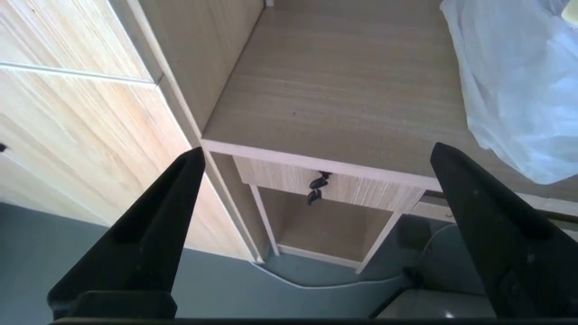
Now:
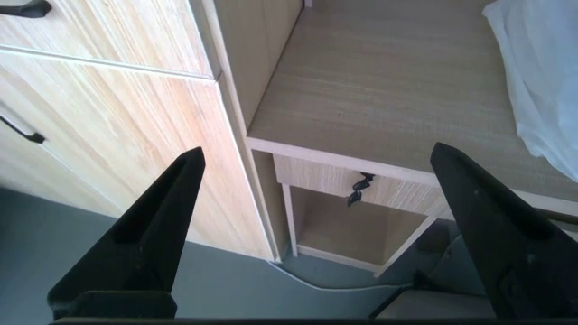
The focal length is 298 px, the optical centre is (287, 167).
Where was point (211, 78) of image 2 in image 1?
[151, 82]
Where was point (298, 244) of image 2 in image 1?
[278, 243]
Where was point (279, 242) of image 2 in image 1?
[259, 242]
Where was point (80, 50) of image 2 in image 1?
[19, 56]
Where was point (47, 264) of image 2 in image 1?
[27, 274]
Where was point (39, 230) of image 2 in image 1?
[18, 239]
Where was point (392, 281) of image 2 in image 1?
[372, 276]
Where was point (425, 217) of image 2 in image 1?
[391, 213]
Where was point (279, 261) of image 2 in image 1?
[261, 261]
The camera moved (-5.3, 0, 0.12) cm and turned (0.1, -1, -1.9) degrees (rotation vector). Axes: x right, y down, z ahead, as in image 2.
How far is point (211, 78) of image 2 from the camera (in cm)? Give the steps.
In image 1: (151, 82)
Lens distortion: small
Without the rotation = (151, 82) rotated by (-0.1, 1, 1.9) degrees = (160, 79)
Parallax in x = 160 - 211 = -51 px
Pixels from centre = 160 - 287 = -127 px
Depth = (focal length * move right - pixels from centre * move ahead) / parallax = (298 * (-5.3) - (-127) * 0.12) / (-51) = (-1579.4 - (-15.24)) / (-51) = -1564.16 / (-51) = 30.7 cm
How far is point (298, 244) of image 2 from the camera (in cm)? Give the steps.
In image 1: (278, 243)
Lens distortion: small
Without the rotation = (278, 243) rotated by (-0.1, 1, 1.9) degrees = (281, 243)
Parallax in x = 281 - 298 = -17 px
Pixels from centre = 281 - 287 = -6 px
Depth = (focal length * move right - pixels from centre * move ahead) / parallax = (298 * (-5.3) - (-6) * 0.12) / (-17) = (-1579.4 - (-0.72)) / (-17) = -1578.68 / (-17) = 92.9 cm
